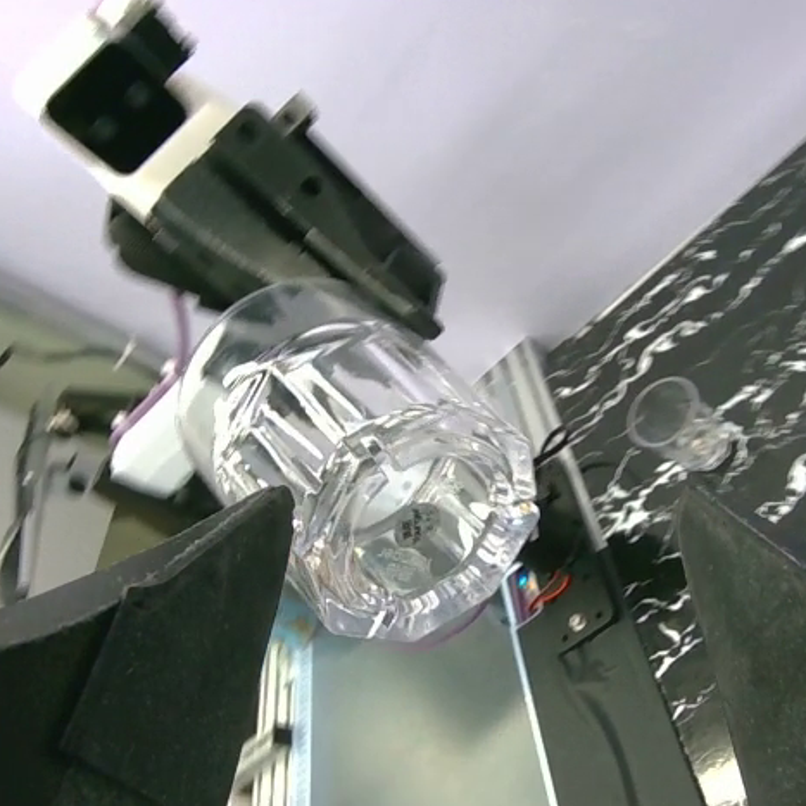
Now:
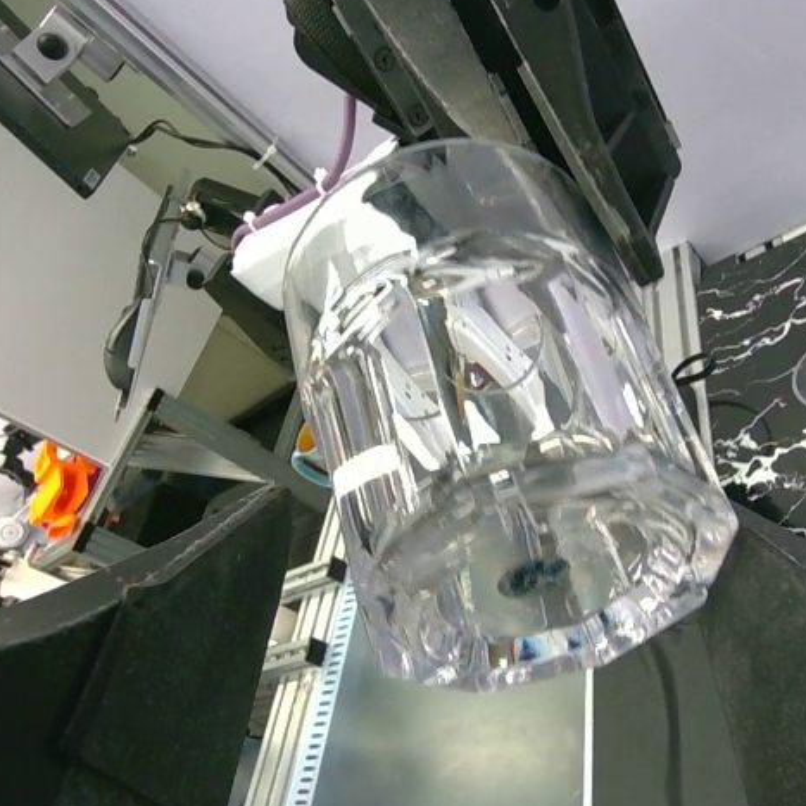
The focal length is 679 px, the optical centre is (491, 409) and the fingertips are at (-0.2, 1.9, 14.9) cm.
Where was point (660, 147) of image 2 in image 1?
[424, 264]
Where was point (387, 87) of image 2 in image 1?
[212, 276]
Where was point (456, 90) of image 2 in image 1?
[268, 258]
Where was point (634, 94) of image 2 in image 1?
[396, 236]
